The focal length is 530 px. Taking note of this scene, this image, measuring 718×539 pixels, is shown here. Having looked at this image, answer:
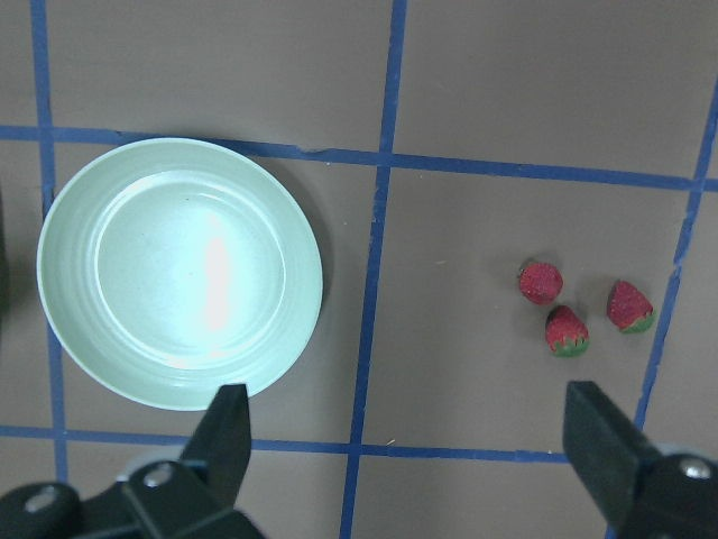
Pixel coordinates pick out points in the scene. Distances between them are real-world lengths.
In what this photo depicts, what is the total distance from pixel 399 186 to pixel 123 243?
0.676 feet

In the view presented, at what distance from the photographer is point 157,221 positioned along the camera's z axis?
381 mm

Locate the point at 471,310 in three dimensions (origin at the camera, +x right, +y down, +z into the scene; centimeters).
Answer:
(8.2, 3.4, 41.6)

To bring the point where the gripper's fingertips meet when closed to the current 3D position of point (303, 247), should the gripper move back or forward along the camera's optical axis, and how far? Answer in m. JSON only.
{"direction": "forward", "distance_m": 0.220}

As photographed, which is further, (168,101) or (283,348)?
(283,348)

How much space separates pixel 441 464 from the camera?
0.450 metres

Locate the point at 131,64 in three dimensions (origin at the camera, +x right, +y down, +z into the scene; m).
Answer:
(-0.162, -0.139, 0.359)

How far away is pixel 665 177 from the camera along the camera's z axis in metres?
0.395

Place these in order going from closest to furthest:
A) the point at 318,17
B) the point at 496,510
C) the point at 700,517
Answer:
the point at 700,517 → the point at 318,17 → the point at 496,510

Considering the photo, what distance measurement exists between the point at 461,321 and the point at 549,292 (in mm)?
71

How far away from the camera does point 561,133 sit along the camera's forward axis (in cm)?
38.3

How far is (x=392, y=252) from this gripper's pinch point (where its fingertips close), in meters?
0.247

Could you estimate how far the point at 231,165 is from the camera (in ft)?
1.180

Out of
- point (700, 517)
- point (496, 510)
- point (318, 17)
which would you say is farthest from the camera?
point (496, 510)

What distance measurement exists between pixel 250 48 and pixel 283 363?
0.742 ft

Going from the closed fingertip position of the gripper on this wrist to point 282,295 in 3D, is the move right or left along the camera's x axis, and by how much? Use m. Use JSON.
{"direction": "left", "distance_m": 0.076}

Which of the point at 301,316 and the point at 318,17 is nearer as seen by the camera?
the point at 318,17

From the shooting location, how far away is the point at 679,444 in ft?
1.500

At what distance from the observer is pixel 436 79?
14.55 inches

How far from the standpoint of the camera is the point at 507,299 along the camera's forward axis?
0.415 metres

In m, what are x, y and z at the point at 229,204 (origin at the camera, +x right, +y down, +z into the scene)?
(-0.100, -0.046, 0.380)

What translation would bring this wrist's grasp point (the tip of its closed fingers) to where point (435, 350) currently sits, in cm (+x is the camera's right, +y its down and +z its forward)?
(4.3, 2.8, 26.4)

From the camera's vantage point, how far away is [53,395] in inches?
16.45

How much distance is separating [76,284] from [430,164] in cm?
27.2

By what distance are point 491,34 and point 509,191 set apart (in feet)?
0.363
